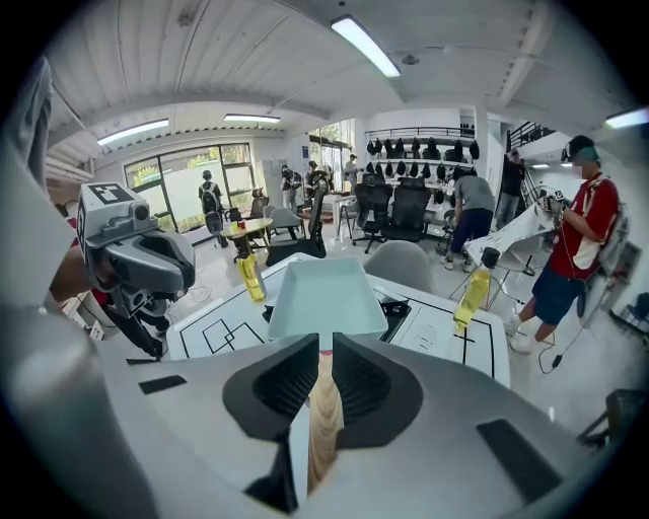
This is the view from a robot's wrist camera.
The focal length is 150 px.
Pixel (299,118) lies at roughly 10 ft from the camera.
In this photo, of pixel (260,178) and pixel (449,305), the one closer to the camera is pixel (449,305).
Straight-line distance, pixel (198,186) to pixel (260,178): 6 ft.
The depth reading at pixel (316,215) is 4 ft.
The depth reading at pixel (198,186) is 11 ft.
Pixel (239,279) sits 6 ft from the camera.
